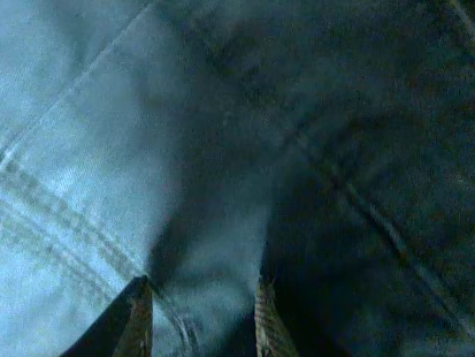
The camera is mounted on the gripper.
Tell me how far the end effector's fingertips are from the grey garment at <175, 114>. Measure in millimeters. 49 mm
